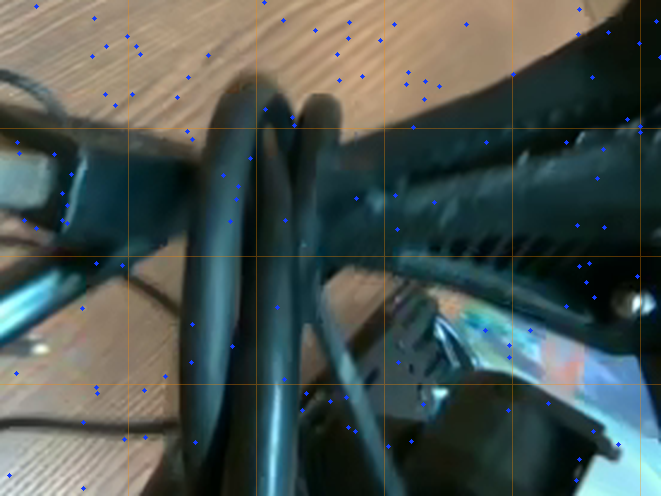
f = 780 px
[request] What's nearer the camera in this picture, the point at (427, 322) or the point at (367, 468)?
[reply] point at (367, 468)
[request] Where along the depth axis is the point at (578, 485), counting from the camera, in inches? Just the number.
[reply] 13.4
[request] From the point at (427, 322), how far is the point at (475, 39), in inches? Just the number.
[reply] 9.9
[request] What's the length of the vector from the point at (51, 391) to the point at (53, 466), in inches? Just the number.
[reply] 1.3
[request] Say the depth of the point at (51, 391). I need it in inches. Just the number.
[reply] 13.9
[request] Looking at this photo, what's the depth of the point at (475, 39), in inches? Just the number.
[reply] 25.4
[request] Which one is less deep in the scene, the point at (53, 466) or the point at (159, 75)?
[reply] point at (53, 466)
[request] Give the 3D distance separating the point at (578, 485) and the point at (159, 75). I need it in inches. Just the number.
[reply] 11.1
